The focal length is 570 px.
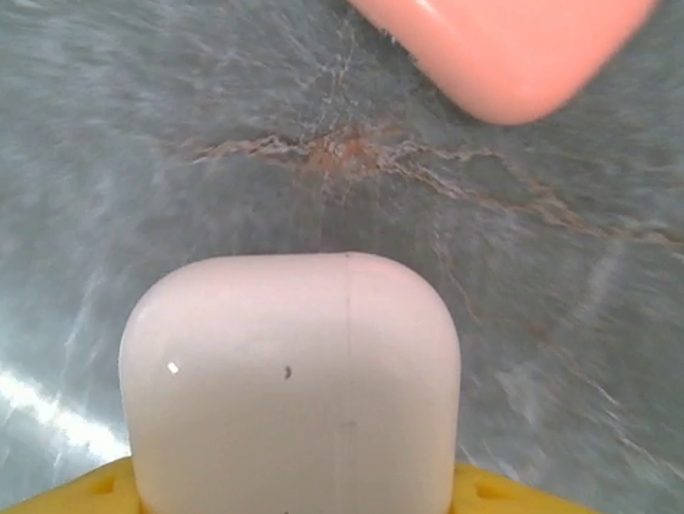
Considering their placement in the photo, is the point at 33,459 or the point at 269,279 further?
the point at 33,459

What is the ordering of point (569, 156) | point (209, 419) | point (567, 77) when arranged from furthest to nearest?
1. point (569, 156)
2. point (567, 77)
3. point (209, 419)

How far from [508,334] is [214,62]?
86 mm

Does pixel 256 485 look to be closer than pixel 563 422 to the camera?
Yes

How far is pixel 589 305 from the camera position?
0.128m

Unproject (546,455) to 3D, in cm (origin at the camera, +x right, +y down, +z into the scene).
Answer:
(4.8, 4.6, 13.3)

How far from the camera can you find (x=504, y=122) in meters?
0.109

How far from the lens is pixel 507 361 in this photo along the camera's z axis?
129 millimetres

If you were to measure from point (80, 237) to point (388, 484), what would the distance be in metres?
0.085

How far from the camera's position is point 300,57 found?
115mm

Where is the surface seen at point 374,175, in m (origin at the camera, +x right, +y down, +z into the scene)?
(0.007, -0.017, 0.120)

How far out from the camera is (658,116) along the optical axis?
0.123 m

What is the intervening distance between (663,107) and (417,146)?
5.2 centimetres

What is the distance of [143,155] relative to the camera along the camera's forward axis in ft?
0.378

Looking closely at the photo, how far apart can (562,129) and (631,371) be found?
0.188 ft

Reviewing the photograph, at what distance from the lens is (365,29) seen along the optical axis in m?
0.115

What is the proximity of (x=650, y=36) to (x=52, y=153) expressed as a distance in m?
0.125

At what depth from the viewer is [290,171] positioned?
118 mm

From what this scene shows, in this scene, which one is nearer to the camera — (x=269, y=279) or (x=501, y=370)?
(x=269, y=279)

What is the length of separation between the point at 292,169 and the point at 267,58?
23mm

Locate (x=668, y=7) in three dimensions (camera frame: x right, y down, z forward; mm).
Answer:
(65, -50, 119)

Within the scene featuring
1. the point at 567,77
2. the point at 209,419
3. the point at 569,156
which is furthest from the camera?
the point at 569,156

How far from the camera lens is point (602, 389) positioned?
5.17 inches
